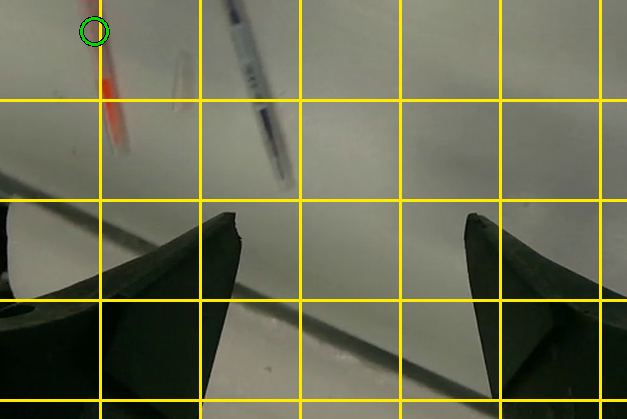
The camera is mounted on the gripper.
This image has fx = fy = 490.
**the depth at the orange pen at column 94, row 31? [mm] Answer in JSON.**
{"estimate_mm": 300}

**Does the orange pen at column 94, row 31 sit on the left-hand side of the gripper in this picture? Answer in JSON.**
{"estimate": true}

